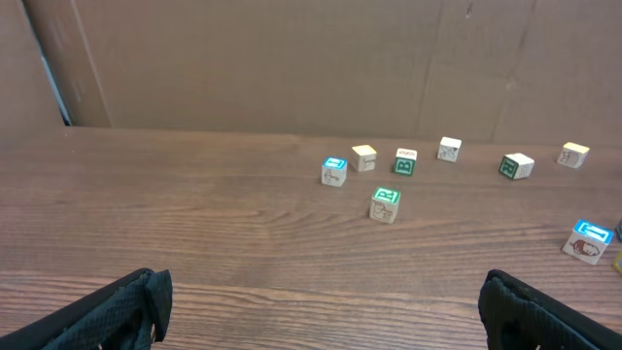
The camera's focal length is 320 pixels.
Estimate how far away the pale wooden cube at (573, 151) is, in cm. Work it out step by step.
Real size: about 3.8 cm
Endpoints: (569, 166), (576, 144)
Size in the image = sqrt((576 - 569)^2 + (166 - 144)^2) = 23 px
Depth = focal length * real size / size in the image = 320 * 3.8 / 23 = 52.9 cm
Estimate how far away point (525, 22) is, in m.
0.51
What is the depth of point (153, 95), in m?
0.65
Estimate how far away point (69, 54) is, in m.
0.64
